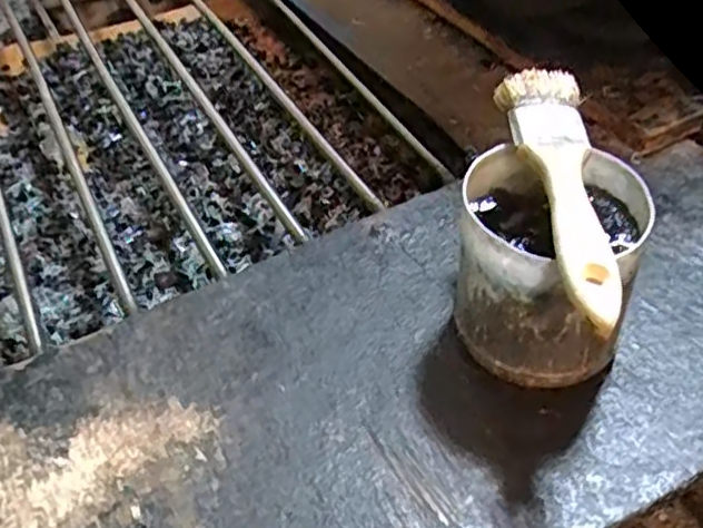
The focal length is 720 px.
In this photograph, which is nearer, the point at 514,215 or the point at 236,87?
the point at 514,215

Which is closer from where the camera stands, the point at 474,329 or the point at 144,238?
the point at 474,329

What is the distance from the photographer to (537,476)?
0.341m

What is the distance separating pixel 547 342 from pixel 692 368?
0.094 meters

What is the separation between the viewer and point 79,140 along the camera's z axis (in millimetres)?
756

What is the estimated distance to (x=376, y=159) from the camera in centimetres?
72.4

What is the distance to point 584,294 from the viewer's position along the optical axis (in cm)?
27.7

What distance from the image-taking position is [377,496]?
13.35 inches

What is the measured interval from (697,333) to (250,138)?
47.1 centimetres

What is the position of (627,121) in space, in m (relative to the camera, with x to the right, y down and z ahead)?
(0.202, -0.104, 0.526)

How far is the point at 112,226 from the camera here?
62.4cm

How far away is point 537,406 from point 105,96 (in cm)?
63.2

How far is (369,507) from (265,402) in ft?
0.269

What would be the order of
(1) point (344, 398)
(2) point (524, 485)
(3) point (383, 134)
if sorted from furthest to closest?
(3) point (383, 134) > (1) point (344, 398) > (2) point (524, 485)

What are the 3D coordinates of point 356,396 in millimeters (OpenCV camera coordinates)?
(3, 69, 379)

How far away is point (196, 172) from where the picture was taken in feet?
2.213

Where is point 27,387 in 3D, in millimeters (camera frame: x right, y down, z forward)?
(-180, 68, 399)

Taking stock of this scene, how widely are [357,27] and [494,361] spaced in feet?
1.436

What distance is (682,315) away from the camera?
0.404 m

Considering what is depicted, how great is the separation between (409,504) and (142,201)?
1.386 ft

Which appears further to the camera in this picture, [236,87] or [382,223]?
[236,87]

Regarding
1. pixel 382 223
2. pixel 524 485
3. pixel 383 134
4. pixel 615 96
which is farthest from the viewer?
pixel 383 134

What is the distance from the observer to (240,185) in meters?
0.651
